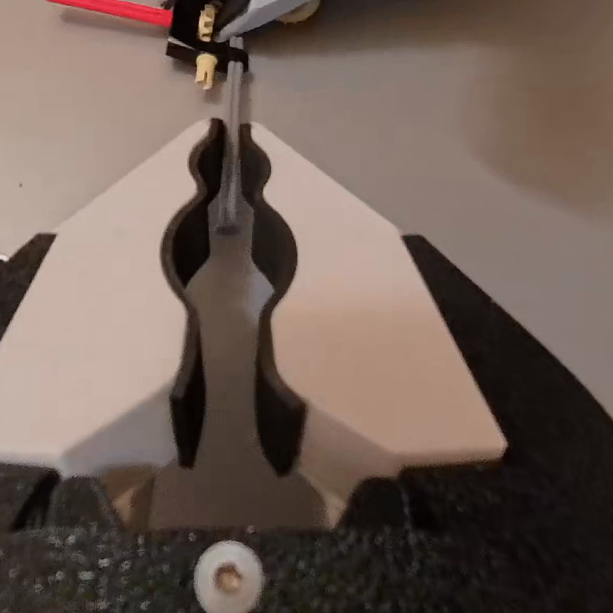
Prompt: Between the spot at pixel (442, 80) and the spot at pixel (408, 381), what's the distance? Use mm. Return JSON.
Response: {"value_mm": 129}

Prompt: What is the distance between the spot at pixel (117, 425) and the spot at pixel (241, 342), measured point to point? Use mm. Return JSON.
Response: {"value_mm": 89}

Prompt: From where the camera stands, is the spot at pixel (442, 80) or the spot at pixel (493, 493) closer? Return JSON.
Response: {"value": "spot at pixel (493, 493)"}

Prompt: camera-to-spot at pixel (241, 342) minus camera-to-spot at pixel (117, 425)? Use mm. Return JSON.
Response: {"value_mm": 89}

Prompt: The spot at pixel (344, 568) — depth? Use mm. Return JSON.
Response: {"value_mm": 58}

